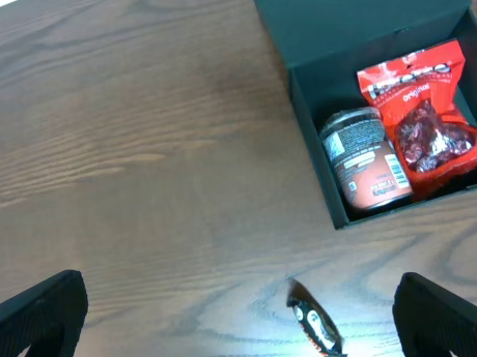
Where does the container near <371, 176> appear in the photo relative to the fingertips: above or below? Above.
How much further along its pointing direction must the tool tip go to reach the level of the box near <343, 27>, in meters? 0.340 meters.
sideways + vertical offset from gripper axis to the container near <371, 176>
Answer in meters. 0.137 meters right; 0.083 meters down.
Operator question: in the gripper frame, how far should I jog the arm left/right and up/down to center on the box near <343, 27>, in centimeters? 12.0 centimeters right; 5.1 centimeters up.
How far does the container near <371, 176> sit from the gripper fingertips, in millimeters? 282 millimeters.
